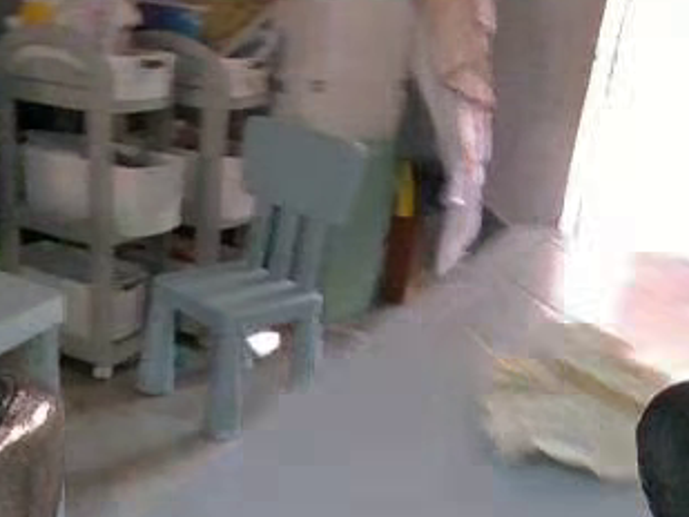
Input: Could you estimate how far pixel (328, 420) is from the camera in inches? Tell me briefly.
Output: Its depth is about 18.0 inches.
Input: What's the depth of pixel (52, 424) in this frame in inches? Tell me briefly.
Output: About 3.7 inches from the camera.
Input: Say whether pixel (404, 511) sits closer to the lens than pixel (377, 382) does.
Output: Yes.
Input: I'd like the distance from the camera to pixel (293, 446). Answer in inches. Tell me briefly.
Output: Roughly 16.8 inches from the viewpoint.
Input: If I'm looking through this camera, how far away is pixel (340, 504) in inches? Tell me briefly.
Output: 15.0 inches from the camera.
